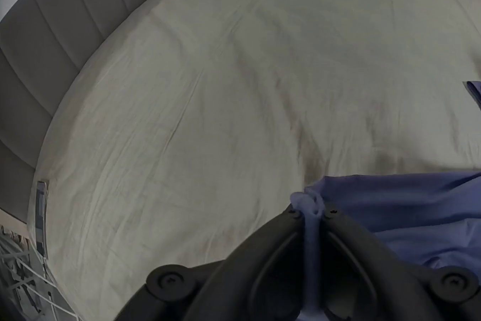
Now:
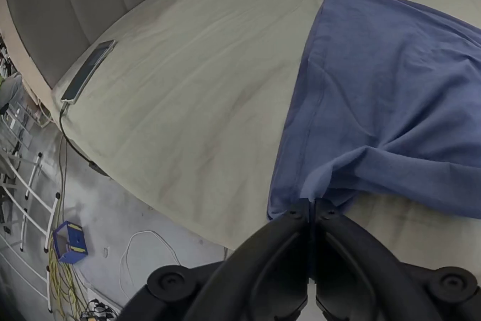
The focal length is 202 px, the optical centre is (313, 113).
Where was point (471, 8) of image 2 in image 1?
[448, 2]
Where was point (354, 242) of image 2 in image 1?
on the gripper
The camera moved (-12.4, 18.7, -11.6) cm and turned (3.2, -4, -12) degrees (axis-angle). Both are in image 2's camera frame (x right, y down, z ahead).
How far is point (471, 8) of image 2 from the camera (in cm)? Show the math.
Same point in image 1: (448, 2)
Lens distortion: too large to triangulate
Depth by eye ≈ 51.7 cm
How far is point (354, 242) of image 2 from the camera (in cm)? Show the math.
Same point in image 1: it moves with the camera, so can't triangulate
Depth by eye ≈ 6.6 cm
